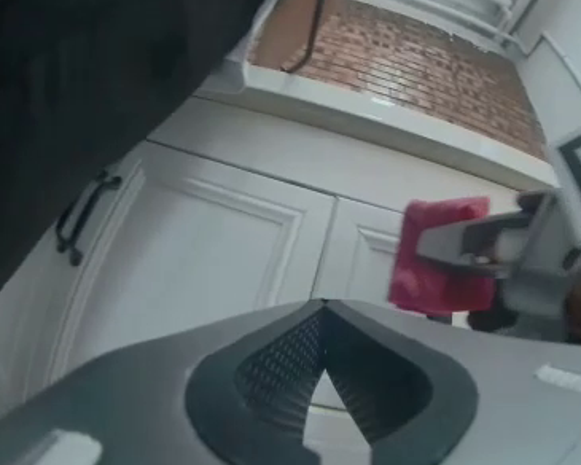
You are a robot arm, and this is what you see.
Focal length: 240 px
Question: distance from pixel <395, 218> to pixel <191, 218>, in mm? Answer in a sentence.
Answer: The distance separating pixel <395, 218> and pixel <191, 218> is roughly 237 millimetres.

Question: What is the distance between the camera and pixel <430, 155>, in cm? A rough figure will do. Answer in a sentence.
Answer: Along the camera's viewing axis, pixel <430, 155> is 28 centimetres out.

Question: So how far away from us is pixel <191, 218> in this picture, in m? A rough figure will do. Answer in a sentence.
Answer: From the lens, pixel <191, 218> is about 0.27 metres away.

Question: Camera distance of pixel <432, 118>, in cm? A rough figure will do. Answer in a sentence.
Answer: The z-distance from the camera to pixel <432, 118> is 27 centimetres.

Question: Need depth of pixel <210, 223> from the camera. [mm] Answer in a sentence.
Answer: From the lens, pixel <210, 223> is about 270 millimetres away.

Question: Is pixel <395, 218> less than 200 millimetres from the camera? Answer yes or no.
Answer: No

